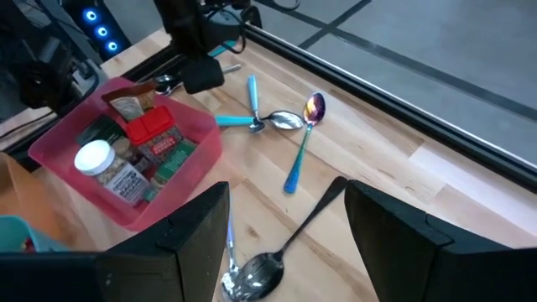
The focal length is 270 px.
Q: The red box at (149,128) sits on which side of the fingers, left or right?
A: left
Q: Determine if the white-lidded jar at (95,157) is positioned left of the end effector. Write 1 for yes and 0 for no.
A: 1
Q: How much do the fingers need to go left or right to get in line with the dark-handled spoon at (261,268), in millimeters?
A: left: 17 mm
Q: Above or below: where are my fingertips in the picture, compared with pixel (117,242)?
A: above
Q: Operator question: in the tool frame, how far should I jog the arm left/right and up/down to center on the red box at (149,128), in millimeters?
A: left: 172 mm and down: 50 mm
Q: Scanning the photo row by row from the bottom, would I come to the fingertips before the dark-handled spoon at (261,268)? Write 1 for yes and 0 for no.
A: 0
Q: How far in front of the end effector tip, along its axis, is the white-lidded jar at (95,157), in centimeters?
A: 20.7 cm
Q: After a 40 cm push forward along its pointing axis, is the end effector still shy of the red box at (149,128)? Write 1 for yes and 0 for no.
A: 0
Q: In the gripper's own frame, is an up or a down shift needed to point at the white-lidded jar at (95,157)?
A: down
